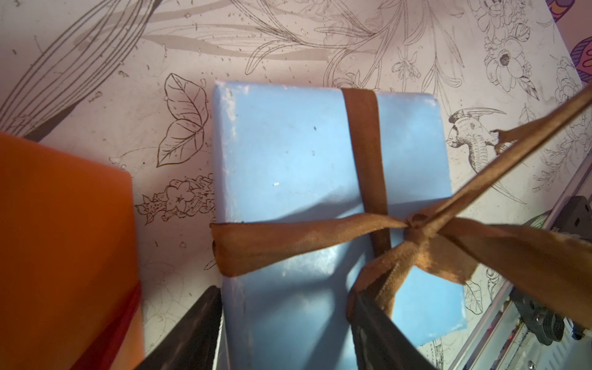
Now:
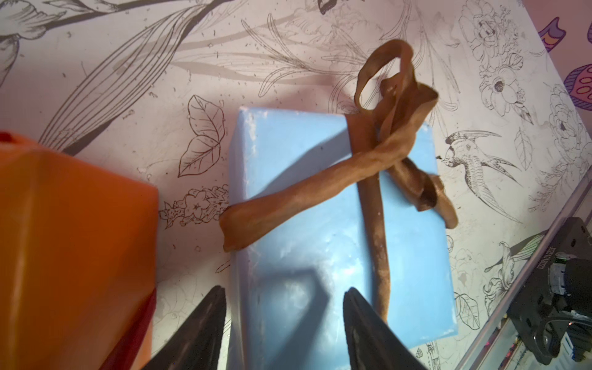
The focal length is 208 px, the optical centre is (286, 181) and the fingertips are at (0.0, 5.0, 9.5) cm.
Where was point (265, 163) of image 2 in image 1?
[247, 148]
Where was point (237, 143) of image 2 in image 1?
[215, 126]
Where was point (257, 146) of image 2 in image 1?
[237, 128]
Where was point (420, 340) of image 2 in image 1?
[427, 338]
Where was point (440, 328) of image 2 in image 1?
[448, 324]
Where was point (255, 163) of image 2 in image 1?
[235, 149]
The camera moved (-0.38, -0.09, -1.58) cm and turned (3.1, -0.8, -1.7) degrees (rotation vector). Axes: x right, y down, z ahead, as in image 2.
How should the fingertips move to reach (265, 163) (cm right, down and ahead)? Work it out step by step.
In image 1: (247, 148)
Lens distortion: small
Corrected for the turn = (247, 148) rotated by (-3.1, 0.8, 1.7) degrees = (251, 158)
Shift in x = 251 − 265 = -14 px
Pixels from centre = 251 − 286 = -35 px
Depth = (focal length × move right − pixels from centre × move ahead) ÷ shift = (208 × (-0.38) − (-35) × (-1.58)) ÷ (-14) = (-79.04 − 55.3) ÷ (-14) = -134.34 ÷ (-14) = 9.6 cm
Right of the camera = (x − centre x) × depth ÷ focal length = (265 − 286) × 9.6 ÷ 208 = -1.0 cm
Down from the camera = (y − centre y) × depth ÷ focal length = (163 − 181) × 9.6 ÷ 208 = -0.8 cm
From the fingertips = (right, down, depth) − fingertips = (-1.0, -0.8, 9.6) − (0.0, 5.0, 9.5) = (-1.0, -5.8, 0.1) cm
Between the fingers? no
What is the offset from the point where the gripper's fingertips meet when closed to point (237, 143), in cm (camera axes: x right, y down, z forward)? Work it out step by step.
In image 1: (215, 126)
Lens distortion: small
Corrected for the turn = (215, 126) rotated by (-3.1, 0.8, 1.7) degrees = (221, 136)
Shift in x = 221 − 237 = -16 px
Pixels from centre = 221 − 286 = -65 px
Depth = (focal length × move right − pixels from centre × move ahead) ÷ shift = (208 × (-0.38) − (-65) × (-1.58)) ÷ (-16) = (-79.04 − 102.7) ÷ (-16) = -181.74 ÷ (-16) = 11.4 cm
Right of the camera = (x − centre x) × depth ÷ focal length = (237 − 286) × 11.4 ÷ 208 = -2.7 cm
Down from the camera = (y − centre y) × depth ÷ focal length = (143 − 181) × 11.4 ÷ 208 = -2.1 cm
From the fingertips = (right, down, depth) − fingertips = (-2.7, -2.1, 11.4) − (0.0, 5.0, 9.5) = (-2.7, -7.1, 1.9) cm
Between the fingers? no
